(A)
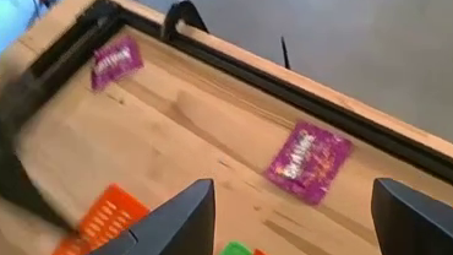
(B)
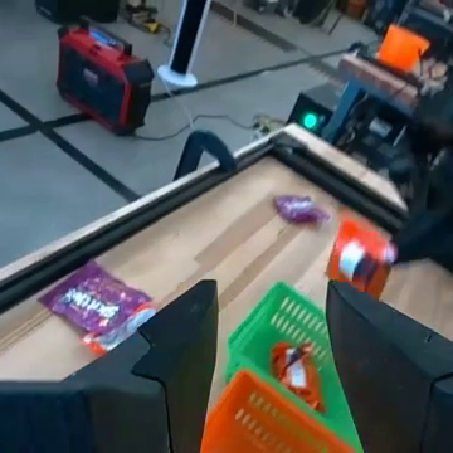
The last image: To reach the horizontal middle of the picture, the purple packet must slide right.
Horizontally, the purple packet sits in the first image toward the right.
